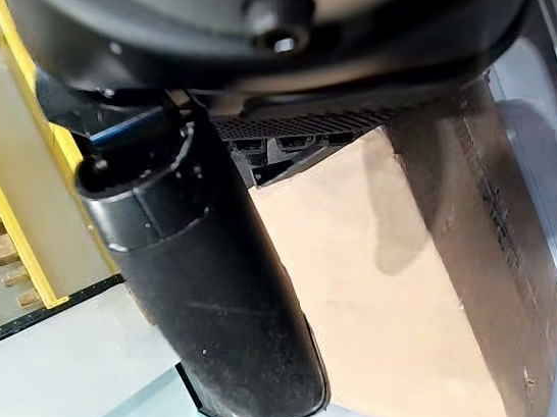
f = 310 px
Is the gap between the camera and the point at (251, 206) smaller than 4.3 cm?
no
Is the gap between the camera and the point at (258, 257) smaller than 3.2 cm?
no
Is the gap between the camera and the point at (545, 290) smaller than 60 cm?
yes
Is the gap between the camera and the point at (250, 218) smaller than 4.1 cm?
no
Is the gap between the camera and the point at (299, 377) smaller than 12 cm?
yes
